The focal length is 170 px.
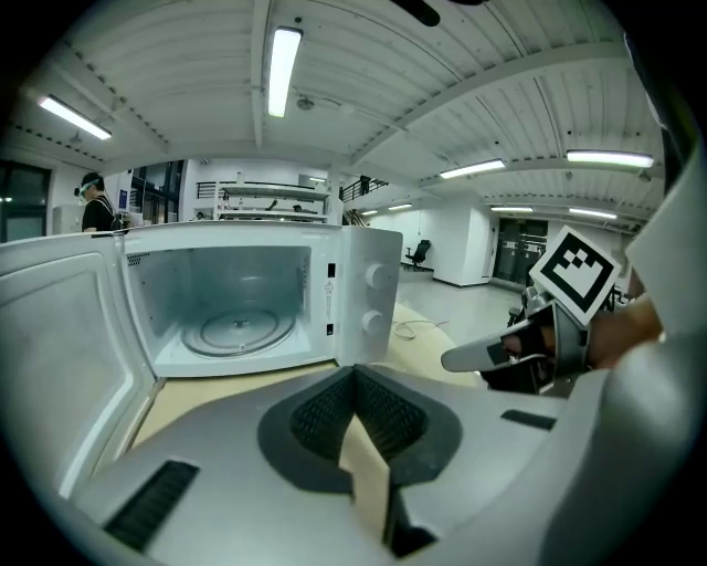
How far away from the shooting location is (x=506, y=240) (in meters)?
4.58

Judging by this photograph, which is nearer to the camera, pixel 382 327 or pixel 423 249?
pixel 382 327

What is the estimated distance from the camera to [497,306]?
3.13 m

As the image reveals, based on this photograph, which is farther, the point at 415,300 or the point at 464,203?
the point at 464,203

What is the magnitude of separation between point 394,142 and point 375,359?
11.320 feet

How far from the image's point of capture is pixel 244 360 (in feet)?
0.75

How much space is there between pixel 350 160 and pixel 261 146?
181.7 cm

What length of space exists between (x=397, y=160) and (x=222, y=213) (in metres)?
3.52

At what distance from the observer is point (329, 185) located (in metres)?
2.91

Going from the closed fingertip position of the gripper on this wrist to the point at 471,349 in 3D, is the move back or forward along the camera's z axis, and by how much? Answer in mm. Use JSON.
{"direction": "forward", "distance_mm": 27}

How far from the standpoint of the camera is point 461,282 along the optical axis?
4.33 metres

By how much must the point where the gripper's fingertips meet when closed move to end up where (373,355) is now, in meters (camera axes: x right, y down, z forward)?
(0.031, 0.080, 0.186)

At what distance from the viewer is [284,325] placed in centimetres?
35.0

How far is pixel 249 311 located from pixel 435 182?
15.733ft

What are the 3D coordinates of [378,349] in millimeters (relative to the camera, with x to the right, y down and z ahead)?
(47, 123, 298)

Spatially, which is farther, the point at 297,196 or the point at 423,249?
the point at 423,249

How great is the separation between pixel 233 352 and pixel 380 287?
266 mm

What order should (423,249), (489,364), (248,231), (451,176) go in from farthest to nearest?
1. (423,249)
2. (451,176)
3. (248,231)
4. (489,364)

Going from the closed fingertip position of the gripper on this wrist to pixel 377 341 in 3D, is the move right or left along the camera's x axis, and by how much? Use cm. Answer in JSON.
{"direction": "right", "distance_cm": 3.5}

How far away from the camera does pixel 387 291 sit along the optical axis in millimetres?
270

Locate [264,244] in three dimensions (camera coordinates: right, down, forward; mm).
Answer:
(-117, -52, 204)

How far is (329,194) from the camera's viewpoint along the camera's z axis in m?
2.85

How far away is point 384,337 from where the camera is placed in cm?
29.8

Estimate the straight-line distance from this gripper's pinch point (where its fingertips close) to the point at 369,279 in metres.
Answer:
0.14

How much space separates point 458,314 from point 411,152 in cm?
319.9

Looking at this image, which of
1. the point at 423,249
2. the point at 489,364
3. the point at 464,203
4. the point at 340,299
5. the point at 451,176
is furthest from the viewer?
the point at 423,249

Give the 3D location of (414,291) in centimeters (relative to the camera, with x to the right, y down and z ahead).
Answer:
(143.9, 17.1, 377.4)
